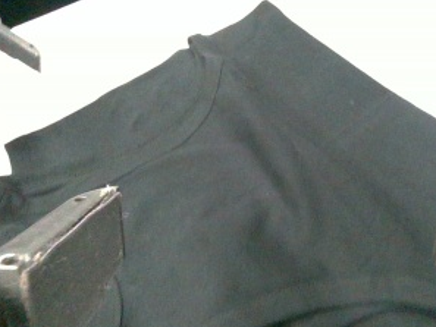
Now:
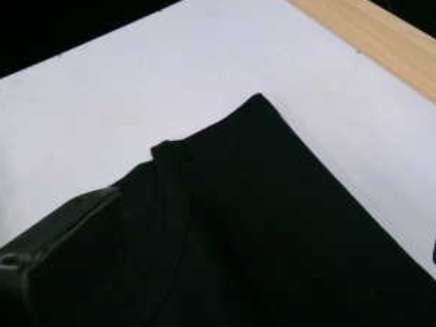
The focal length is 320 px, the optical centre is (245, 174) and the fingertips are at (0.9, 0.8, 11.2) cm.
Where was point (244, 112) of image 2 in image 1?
[257, 16]
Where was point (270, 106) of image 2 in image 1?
[278, 11]
